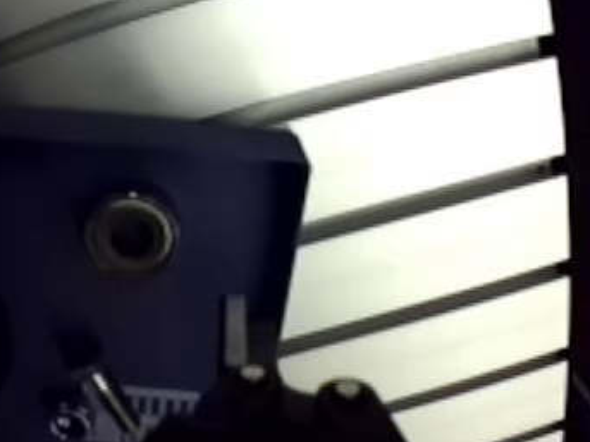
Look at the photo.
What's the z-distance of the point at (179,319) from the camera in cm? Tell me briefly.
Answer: About 25.5 cm from the camera.
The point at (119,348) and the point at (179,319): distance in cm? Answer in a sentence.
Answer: It's about 2.9 cm.
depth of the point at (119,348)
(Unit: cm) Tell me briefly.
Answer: 25.8 cm.
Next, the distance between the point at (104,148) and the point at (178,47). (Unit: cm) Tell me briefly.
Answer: About 4.4 cm.
